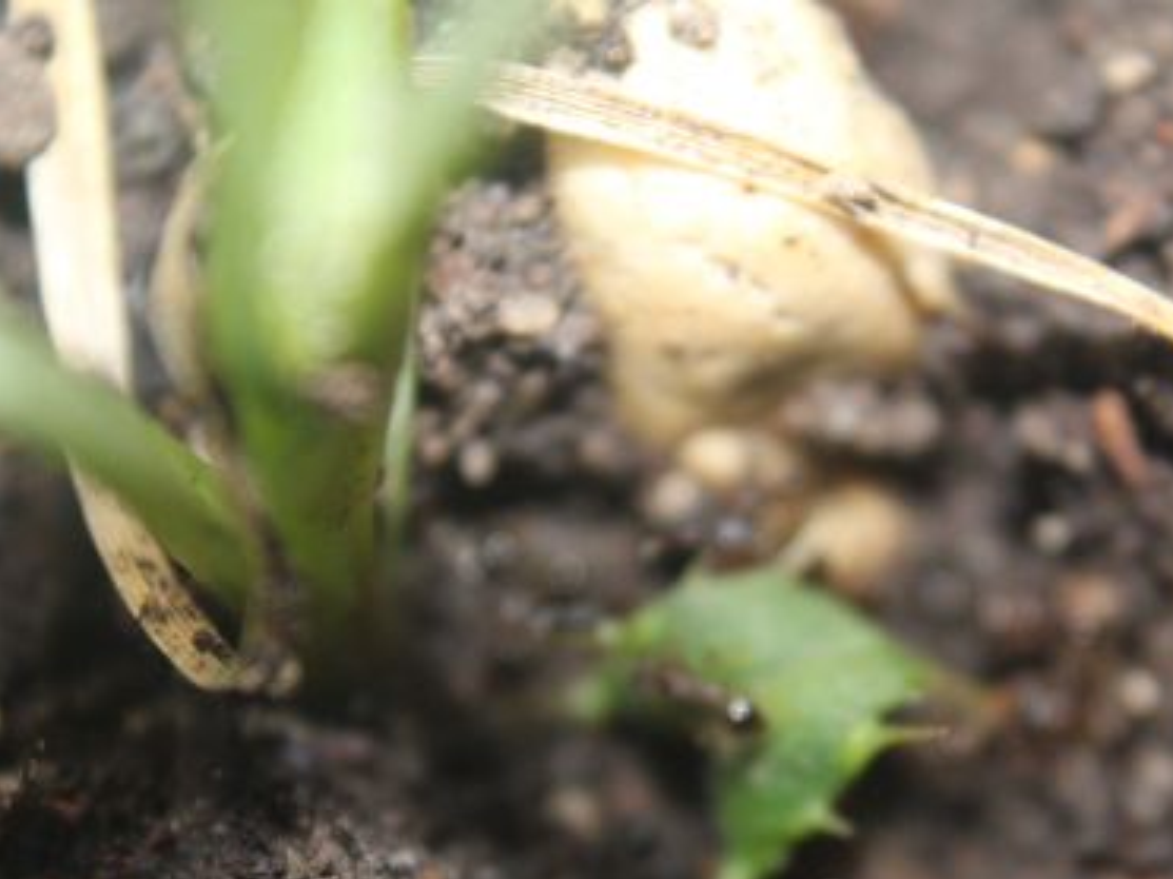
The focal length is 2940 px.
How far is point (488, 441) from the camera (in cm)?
12.0
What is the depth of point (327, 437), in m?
0.105
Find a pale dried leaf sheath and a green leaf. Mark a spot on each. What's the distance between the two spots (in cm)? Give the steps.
Pale dried leaf sheath: at (975, 248), depth ≈ 11.0 cm
Green leaf: at (782, 700), depth ≈ 11.8 cm
Gap across the image ≈ 1.8 cm
Depth gap = 11.8 − 11.0 = 0.8 cm
Straight-line distance = √(gap across the image² + depth gap²) = √(1.8² + 0.8²) = 2.0 cm
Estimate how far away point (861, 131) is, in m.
0.114
